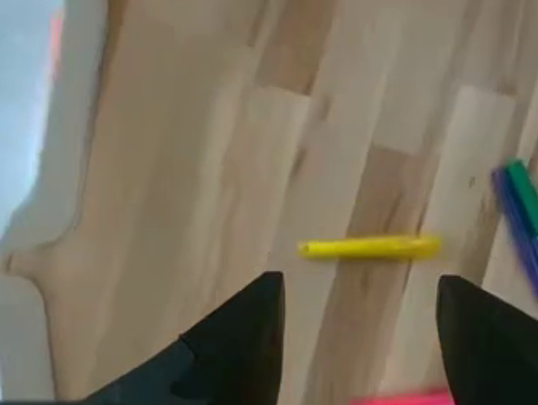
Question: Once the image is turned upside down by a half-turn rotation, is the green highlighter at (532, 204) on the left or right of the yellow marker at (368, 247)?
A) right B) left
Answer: B

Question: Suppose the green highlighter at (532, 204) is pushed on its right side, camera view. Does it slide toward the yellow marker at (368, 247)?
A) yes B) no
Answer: A

